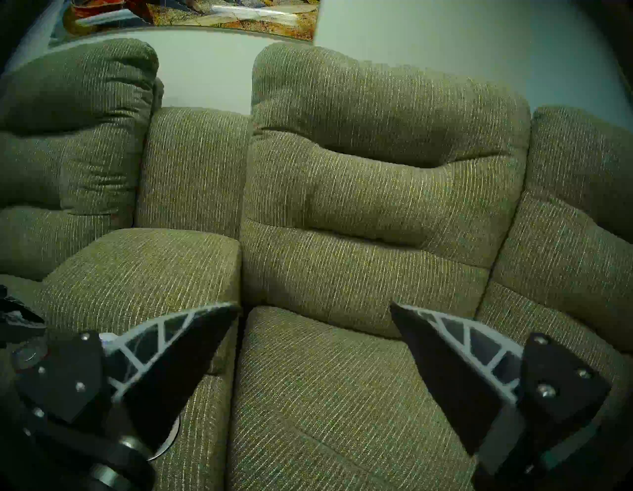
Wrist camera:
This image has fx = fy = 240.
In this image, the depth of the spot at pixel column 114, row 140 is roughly 50 cm.
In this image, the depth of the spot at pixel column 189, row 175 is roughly 63 cm.
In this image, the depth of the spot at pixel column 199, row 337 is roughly 8 cm.
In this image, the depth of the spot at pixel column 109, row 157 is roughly 50 cm.
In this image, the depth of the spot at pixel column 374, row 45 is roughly 86 cm.
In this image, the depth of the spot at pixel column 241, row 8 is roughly 73 cm.
